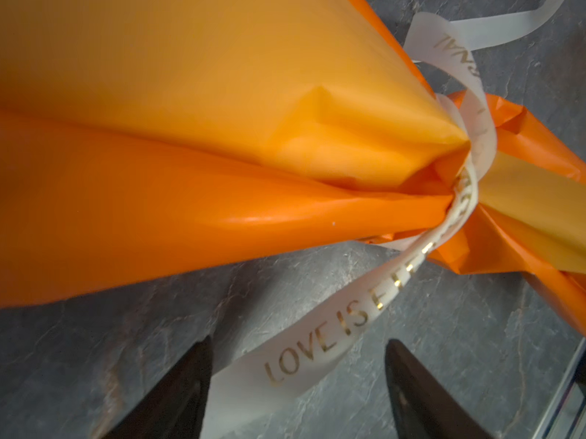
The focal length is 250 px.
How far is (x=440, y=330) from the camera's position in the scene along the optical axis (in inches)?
7.42

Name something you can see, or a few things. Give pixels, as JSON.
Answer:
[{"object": "slack ribbon", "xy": [355, 315]}]

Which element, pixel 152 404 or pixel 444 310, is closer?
pixel 152 404

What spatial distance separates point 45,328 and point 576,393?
16.91 inches

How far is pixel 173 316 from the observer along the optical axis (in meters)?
0.130

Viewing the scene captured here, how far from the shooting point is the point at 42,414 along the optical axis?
0.366ft

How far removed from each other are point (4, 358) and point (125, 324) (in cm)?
4.6

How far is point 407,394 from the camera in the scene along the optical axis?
0.077 meters

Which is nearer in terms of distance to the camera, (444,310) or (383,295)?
(383,295)

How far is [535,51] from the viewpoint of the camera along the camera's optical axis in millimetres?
240

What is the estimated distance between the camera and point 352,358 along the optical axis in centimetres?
16.3

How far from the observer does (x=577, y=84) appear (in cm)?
26.2

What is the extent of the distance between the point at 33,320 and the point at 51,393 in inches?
1.25

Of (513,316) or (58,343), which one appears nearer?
(58,343)

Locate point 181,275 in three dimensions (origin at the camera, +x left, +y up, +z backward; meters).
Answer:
(0.059, -0.028, -0.131)

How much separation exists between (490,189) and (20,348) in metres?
0.222

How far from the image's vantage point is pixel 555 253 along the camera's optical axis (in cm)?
11.1

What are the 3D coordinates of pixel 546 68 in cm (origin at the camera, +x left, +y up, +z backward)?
(-25.5, 14.2, -24.5)
